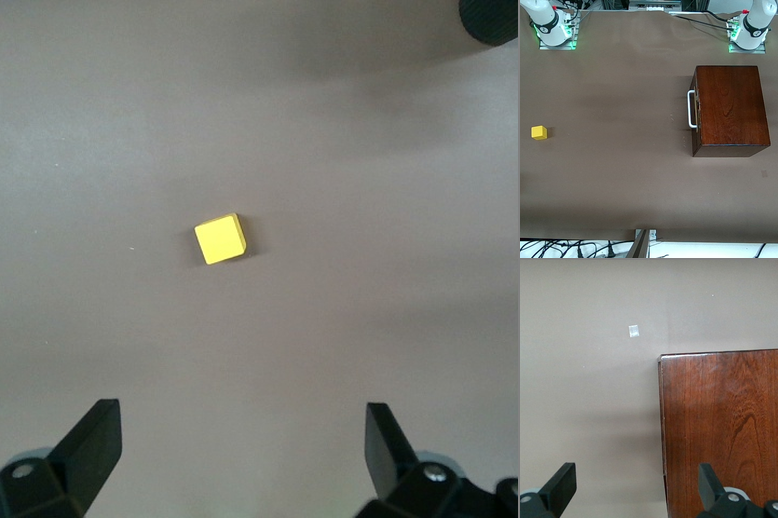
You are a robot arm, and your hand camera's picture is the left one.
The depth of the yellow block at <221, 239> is 51.0 cm.
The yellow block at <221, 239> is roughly 5.7 cm across.
